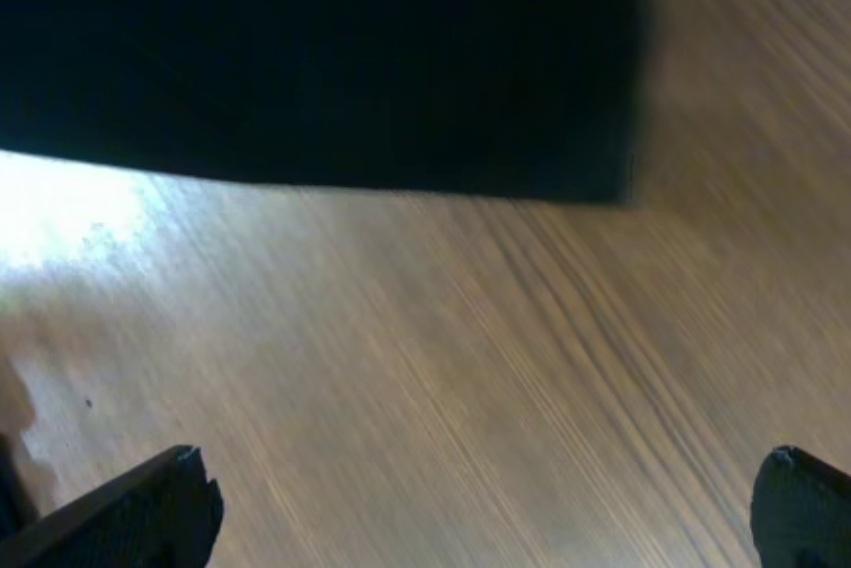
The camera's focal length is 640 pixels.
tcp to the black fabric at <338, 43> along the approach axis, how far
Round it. 30 centimeters
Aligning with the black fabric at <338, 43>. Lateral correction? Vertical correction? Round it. Left by 8 centimeters, up by 3 centimeters
